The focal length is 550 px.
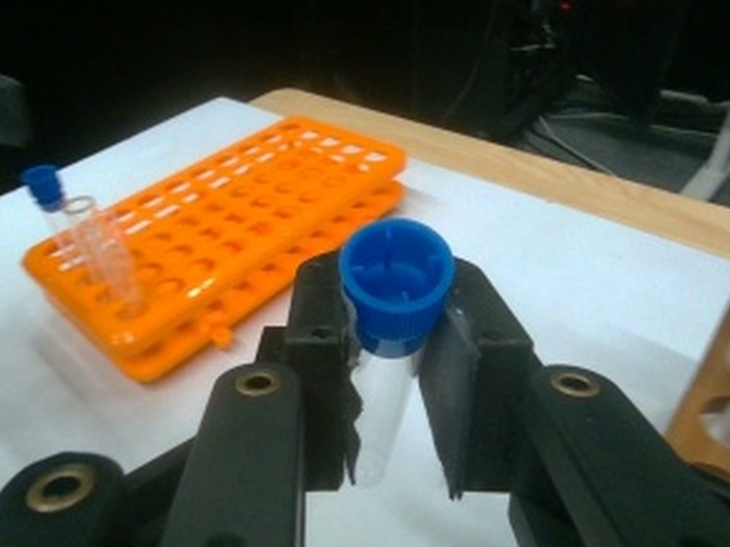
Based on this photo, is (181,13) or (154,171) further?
(181,13)

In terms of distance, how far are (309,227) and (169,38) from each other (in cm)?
108.2

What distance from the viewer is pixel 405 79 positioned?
5.154ft

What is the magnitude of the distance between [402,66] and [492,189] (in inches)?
48.51

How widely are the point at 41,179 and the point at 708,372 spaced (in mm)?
290

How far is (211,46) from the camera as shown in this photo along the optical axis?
1.333 metres

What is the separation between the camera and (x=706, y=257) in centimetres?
36.2

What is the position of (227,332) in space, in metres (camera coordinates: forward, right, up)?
(0.308, -0.079, -0.034)

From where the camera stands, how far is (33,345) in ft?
1.075

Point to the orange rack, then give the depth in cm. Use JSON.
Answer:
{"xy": [229, 234], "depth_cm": 32.6}

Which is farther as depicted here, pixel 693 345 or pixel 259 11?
pixel 259 11

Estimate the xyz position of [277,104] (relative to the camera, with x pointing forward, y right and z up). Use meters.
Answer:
(0.644, -0.105, 0.202)

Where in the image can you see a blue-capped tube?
(390, 309)

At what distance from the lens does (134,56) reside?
3.667ft

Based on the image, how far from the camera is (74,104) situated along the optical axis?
3.295 ft

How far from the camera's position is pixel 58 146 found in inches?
38.74

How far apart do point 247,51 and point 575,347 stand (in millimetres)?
1390

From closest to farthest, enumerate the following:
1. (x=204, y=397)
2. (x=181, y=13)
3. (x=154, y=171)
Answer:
(x=204, y=397), (x=154, y=171), (x=181, y=13)

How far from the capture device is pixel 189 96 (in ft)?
4.283
